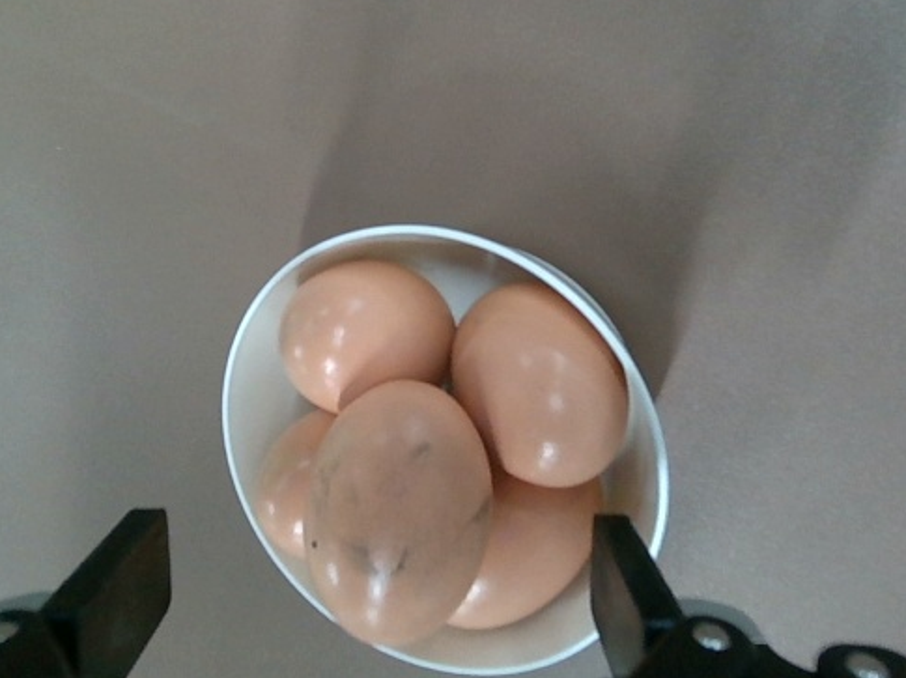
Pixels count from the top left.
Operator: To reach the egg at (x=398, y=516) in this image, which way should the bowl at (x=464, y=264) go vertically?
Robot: down
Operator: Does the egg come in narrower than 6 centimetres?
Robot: Yes.
